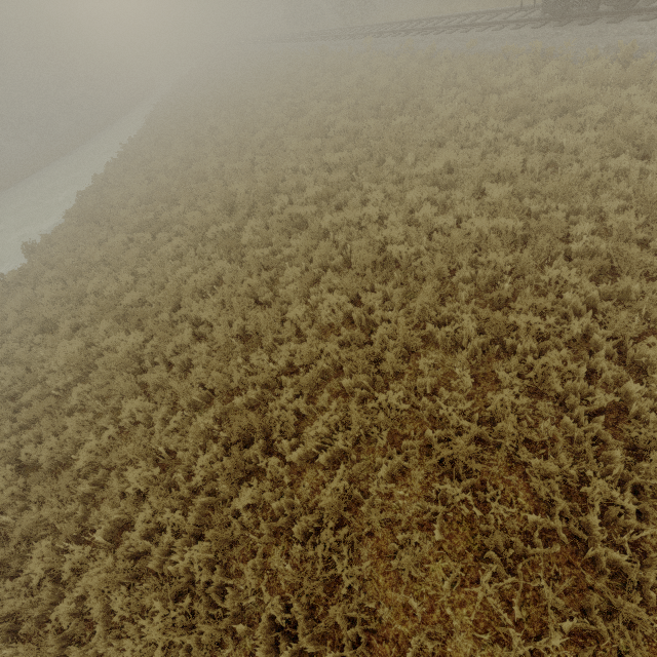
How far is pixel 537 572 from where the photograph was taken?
3.67 metres

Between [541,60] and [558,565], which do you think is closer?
[558,565]

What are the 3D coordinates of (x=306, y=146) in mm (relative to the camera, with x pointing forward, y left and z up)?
(13125, 882, 7280)

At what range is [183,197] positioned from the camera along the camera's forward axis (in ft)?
43.7

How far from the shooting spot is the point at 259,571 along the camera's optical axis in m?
4.44

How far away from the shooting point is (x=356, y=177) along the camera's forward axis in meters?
10.5

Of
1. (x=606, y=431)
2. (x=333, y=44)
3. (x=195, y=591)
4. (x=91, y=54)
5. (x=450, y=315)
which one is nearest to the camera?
(x=606, y=431)

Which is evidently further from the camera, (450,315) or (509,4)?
(509,4)

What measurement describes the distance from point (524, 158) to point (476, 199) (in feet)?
7.44

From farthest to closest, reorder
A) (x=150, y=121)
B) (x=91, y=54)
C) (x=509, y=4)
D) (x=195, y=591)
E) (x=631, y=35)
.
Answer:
(x=91, y=54) > (x=150, y=121) > (x=509, y=4) > (x=631, y=35) > (x=195, y=591)

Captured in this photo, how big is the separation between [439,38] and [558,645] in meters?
22.6

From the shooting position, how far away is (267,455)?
5.54 meters

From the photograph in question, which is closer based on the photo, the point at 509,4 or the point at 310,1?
the point at 509,4

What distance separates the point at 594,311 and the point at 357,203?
6.15 meters

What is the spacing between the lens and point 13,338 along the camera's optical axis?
413 inches

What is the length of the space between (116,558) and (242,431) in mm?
2664

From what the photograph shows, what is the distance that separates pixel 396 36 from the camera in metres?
19.8

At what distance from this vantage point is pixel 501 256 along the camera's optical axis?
19.6ft

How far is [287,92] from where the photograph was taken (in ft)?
63.7

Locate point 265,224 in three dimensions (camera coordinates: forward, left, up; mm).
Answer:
(10578, 2033, 3355)

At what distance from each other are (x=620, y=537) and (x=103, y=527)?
719 centimetres
